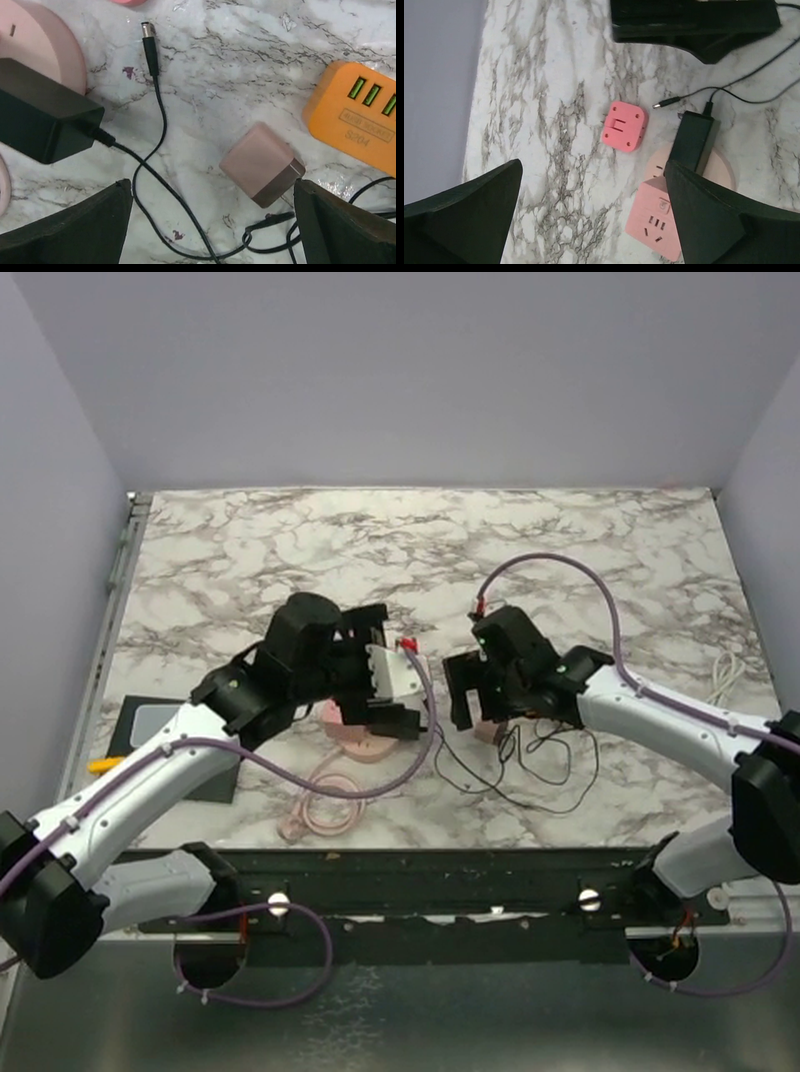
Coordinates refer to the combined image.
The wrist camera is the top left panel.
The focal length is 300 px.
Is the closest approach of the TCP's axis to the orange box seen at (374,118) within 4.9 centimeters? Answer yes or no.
no
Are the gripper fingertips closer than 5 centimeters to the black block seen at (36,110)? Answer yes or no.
no
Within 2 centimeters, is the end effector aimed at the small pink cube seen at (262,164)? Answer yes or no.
no
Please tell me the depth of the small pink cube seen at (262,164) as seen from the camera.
~19.2 centimeters
